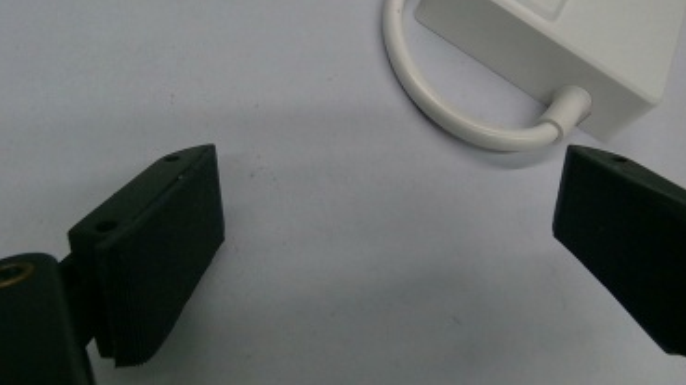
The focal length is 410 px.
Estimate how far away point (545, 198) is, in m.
0.131
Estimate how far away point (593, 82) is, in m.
0.135
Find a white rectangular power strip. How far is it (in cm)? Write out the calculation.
Location: (560, 10)
Opposite edges: (447, 39), (675, 39)
Size in pixels = 675 - 447 = 228 px
Physical size ≈ 8.3 cm
Depth = focal length · physical size / size in pixels = 410 · 8.3 / 228 = 14.9 cm
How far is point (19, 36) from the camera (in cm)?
11.4
